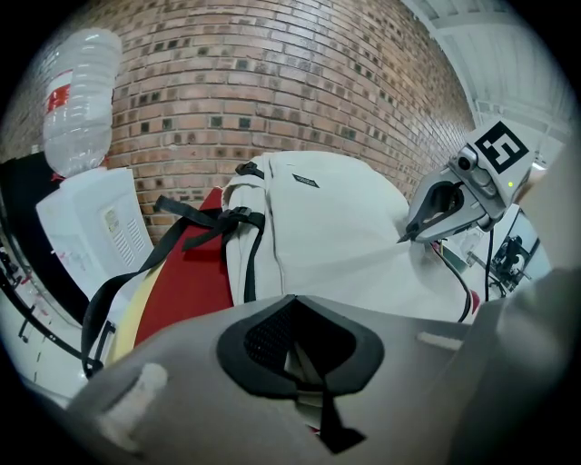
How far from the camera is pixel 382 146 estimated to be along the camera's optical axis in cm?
64.2

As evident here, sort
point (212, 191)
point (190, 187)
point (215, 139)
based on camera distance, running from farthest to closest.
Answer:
point (190, 187)
point (215, 139)
point (212, 191)

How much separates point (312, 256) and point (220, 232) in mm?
110

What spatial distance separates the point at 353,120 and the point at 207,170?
0.70 meters

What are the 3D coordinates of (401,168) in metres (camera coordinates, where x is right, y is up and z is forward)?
(0.778, 0.429, 0.769)

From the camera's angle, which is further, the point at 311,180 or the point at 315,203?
the point at 311,180

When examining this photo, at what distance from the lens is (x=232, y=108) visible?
0.39 meters

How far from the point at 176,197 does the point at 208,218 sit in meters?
0.47

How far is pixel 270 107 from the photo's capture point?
16.69 inches

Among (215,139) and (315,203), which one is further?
(215,139)

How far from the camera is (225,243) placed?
0.501 feet

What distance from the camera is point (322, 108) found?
470mm

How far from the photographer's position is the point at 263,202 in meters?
0.19

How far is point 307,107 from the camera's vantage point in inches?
17.94

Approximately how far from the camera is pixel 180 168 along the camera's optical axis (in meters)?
0.44

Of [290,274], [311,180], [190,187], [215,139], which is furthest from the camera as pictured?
[190,187]

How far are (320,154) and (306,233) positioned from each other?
0.24 m

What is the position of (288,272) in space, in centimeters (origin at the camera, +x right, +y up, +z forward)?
(-0.3, -4.3, 13.0)

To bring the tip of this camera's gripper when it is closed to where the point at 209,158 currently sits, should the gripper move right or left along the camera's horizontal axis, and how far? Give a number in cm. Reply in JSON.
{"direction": "left", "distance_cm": 33.4}

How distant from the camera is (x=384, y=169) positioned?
0.73 meters

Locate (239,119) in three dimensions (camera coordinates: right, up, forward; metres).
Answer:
(-0.198, 0.415, 0.418)

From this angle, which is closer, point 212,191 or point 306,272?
point 306,272

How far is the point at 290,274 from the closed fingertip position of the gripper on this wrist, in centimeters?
2.3

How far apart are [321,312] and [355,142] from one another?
778 mm

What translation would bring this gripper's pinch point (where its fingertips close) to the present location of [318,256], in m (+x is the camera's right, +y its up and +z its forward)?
(0.020, 0.024, 0.032)
